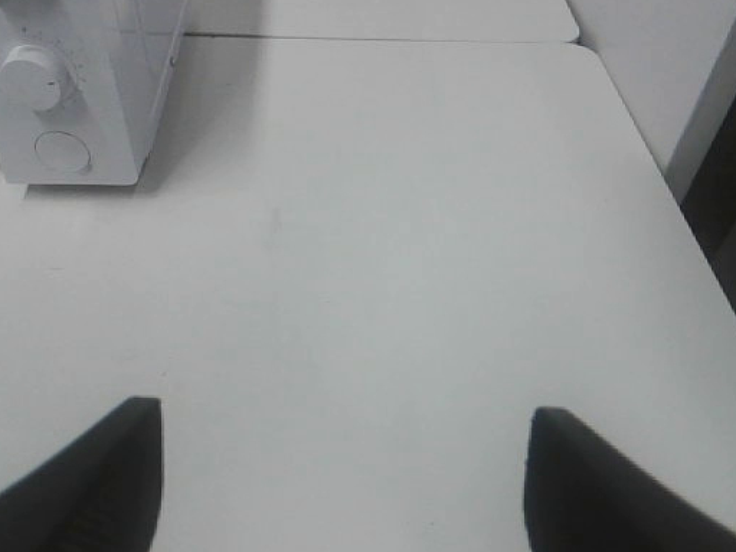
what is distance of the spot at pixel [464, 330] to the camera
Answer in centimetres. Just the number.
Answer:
46.2
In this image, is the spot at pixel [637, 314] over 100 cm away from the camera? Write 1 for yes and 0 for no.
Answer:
0
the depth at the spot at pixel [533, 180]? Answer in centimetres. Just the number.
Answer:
57.1
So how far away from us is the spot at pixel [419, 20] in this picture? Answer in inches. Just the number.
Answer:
29.1
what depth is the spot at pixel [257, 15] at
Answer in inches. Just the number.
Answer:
28.8
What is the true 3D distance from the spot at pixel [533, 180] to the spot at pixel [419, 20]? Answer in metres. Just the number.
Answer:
0.263
